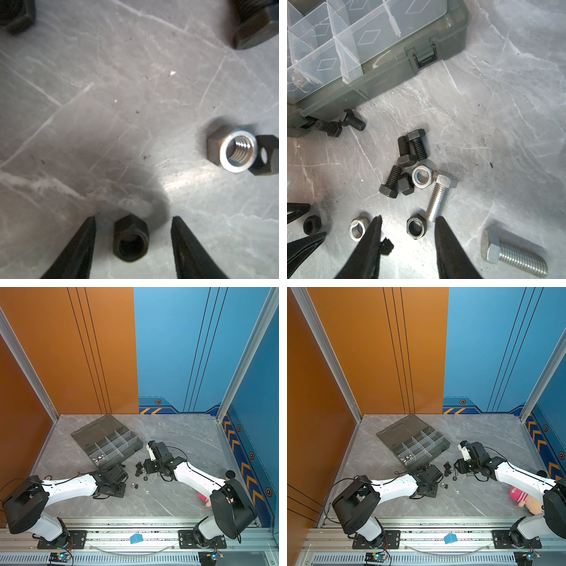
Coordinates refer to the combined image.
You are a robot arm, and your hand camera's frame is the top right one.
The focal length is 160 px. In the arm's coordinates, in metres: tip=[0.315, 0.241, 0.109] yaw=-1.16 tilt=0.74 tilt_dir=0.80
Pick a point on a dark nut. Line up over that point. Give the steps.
Dark nut: pixel (416, 228)
Spot straight below the gripper: (431, 200)
Offset right in the picture ~ -0.020 m
Offset up in the picture ~ -0.032 m
Picture right, in the arm's axes = (cos(yaw), sin(yaw)) = (cos(-1.16), sin(-1.16)) = (0.399, -0.917)
Picture up, in the arm's axes = (-sin(yaw), cos(yaw)) = (0.917, 0.399)
Move = offset right * picture right + offset up * picture up = -0.020 * (0.399, -0.917) + (-0.032) * (0.917, 0.399) = (-0.037, 0.006) m
New position = tip + move = (0.315, 0.241) + (-0.037, 0.006) = (0.278, 0.247) m
Distance to move = sqrt((-0.037)**2 + 0.006**2) = 0.037 m
Already lined up (within 0.02 m)? 0.037 >= 0.02, so no
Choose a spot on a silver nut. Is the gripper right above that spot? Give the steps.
Silver nut: pixel (359, 228)
Spot straight below the gripper: (431, 200)
Offset right in the picture ~ -0.095 m
Offset up in the picture ~ -0.037 m
Picture right, in the arm's axes = (cos(yaw), sin(yaw)) = (cos(-1.16), sin(-1.16)) = (0.399, -0.917)
Picture up, in the arm's axes = (-sin(yaw), cos(yaw)) = (0.917, 0.399)
Move = offset right * picture right + offset up * picture up = -0.095 * (0.399, -0.917) + (-0.037) * (0.917, 0.399) = (-0.072, 0.072) m
New position = tip + move = (0.315, 0.241) + (-0.072, 0.072) = (0.243, 0.313) m
Distance to move = sqrt((-0.072)**2 + 0.072**2) = 0.102 m
Lined up (within 0.02 m)? 0.102 >= 0.02, so no
